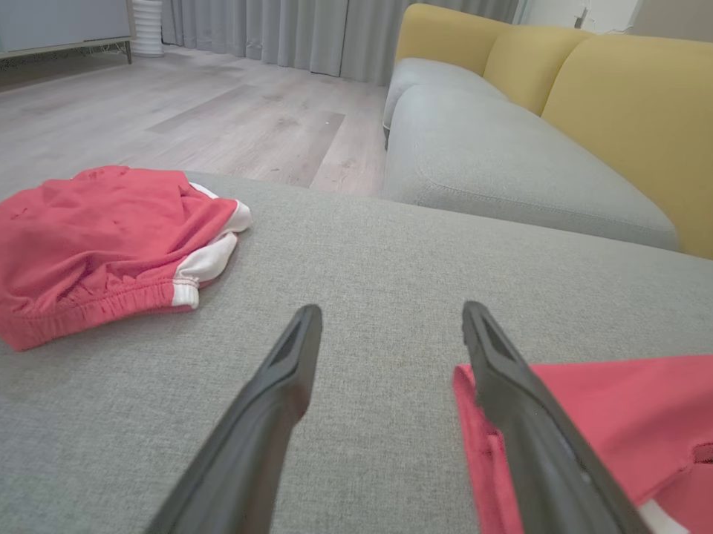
The camera sees the point at 180,129 at a depth of 5 feet.
Depth comparison of the point at 317,48 and the point at 122,367: the farther is the point at 317,48.
Given the point at 606,87 and the point at 274,69, the farther one from the lens is the point at 274,69.
The point at 495,92 has a depth from the camera of 6 feet.
As the crow flies, the point at 428,214 to the point at 180,129 is 5 feet.
